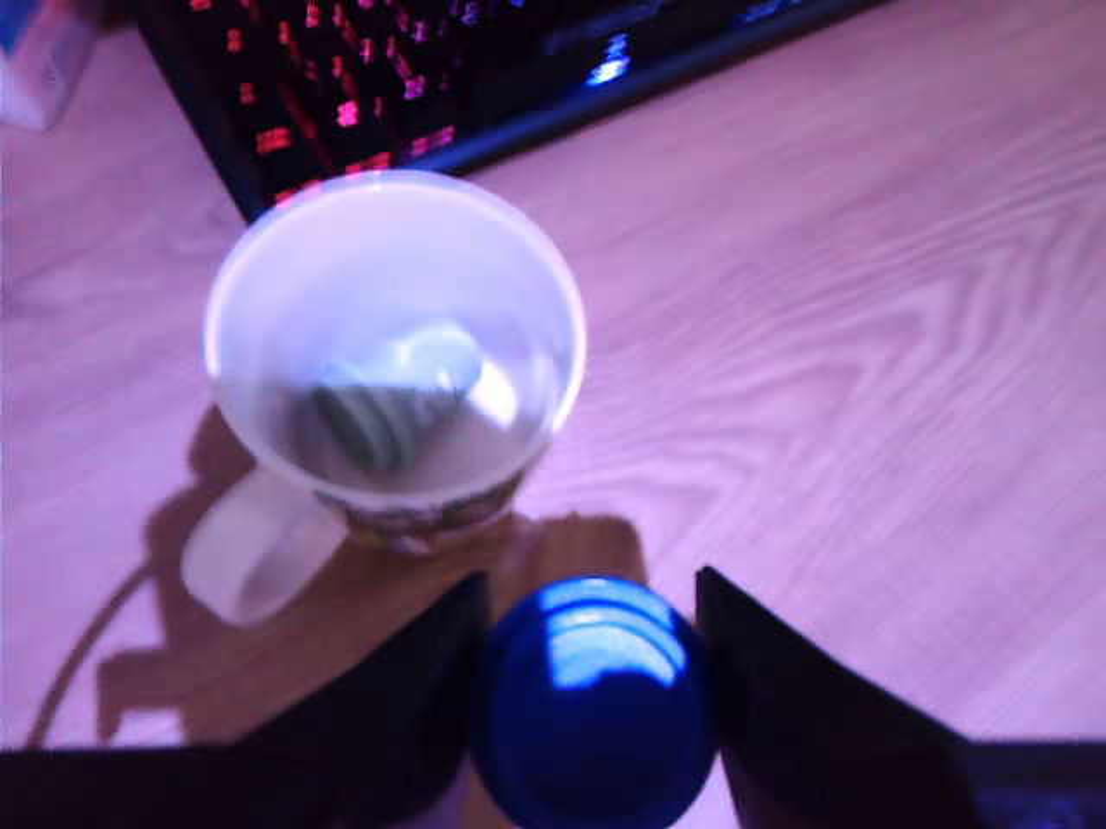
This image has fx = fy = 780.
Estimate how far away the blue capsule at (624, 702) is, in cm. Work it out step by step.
True size: about 3.2 cm
Endpoints: (470, 702), (709, 702)
Apparent size = 709 - 470 = 239 px
Distance = focal length * true size / apparent size = 780 * 3.2 / 239 = 10.4 cm
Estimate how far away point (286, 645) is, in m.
0.220
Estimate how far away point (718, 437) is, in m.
0.258
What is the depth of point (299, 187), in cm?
24.0
